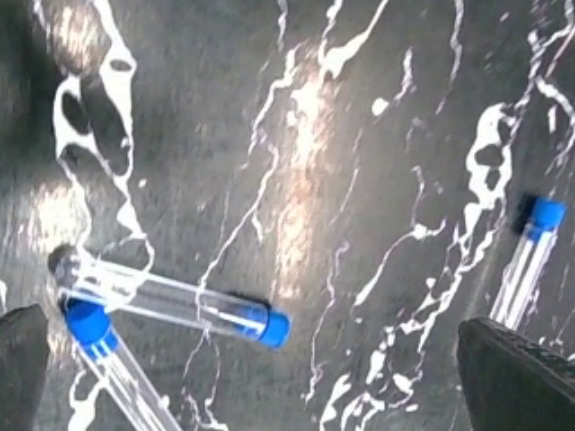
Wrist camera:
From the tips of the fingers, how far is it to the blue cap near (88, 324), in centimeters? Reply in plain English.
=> Something like 9.0 centimetres.
